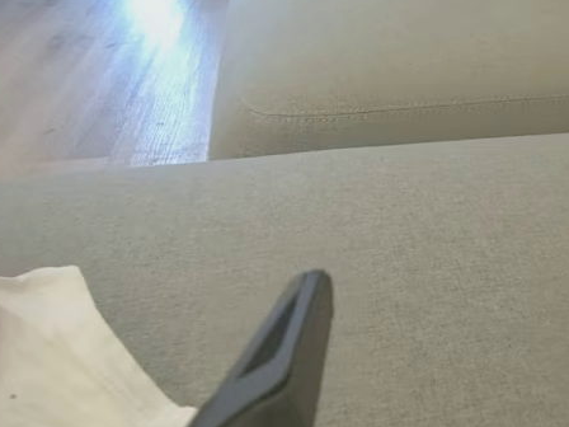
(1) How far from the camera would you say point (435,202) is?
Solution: approx. 35.6 cm
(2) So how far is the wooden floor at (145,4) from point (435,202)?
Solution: approx. 223.5 cm
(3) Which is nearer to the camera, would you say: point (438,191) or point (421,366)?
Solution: point (421,366)
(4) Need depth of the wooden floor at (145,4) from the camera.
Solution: approx. 239.4 cm
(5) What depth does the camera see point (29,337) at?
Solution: approx. 27.2 cm
